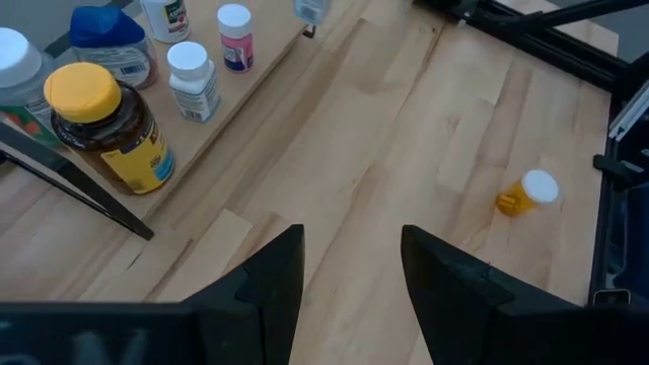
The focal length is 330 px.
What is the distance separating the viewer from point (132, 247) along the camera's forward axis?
1.211ft

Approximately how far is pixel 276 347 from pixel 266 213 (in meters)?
0.348

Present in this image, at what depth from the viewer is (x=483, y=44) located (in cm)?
61.6

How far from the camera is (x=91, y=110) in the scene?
0.242 meters

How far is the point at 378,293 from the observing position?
0.394 m

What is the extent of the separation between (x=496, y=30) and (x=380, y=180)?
41.7 cm

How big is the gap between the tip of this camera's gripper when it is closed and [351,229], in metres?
0.314

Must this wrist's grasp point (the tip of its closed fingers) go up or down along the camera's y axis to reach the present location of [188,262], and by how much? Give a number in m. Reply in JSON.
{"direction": "down", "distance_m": 0.068}

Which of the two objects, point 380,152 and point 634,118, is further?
point 634,118

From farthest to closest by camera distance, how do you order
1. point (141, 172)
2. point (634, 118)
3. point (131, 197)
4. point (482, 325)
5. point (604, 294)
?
point (634, 118)
point (604, 294)
point (131, 197)
point (141, 172)
point (482, 325)

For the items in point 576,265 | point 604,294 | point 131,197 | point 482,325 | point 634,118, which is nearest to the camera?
point 482,325

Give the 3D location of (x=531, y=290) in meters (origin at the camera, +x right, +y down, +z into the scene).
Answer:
(0.041, 0.021, 0.065)

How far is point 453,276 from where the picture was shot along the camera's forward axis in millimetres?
73

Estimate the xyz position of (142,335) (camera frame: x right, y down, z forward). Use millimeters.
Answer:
(-19, 16, 34)

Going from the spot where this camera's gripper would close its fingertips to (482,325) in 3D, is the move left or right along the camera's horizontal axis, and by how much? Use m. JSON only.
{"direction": "right", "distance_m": 0.020}

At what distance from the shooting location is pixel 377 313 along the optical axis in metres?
0.384

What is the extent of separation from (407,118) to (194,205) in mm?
333

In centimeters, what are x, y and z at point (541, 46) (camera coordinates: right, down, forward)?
(40.8, -26.5, 61.9)

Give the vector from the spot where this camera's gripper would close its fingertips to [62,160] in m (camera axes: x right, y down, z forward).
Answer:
(-0.186, -0.036, 0.107)

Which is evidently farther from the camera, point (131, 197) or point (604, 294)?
point (604, 294)

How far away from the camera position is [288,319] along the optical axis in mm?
80

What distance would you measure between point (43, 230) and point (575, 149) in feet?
2.498

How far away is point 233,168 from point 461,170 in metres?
0.327

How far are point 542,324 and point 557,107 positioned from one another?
0.669 metres

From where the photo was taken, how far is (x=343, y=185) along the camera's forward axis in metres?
0.445

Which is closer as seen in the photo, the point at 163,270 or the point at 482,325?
the point at 482,325

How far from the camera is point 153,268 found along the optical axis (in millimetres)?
365
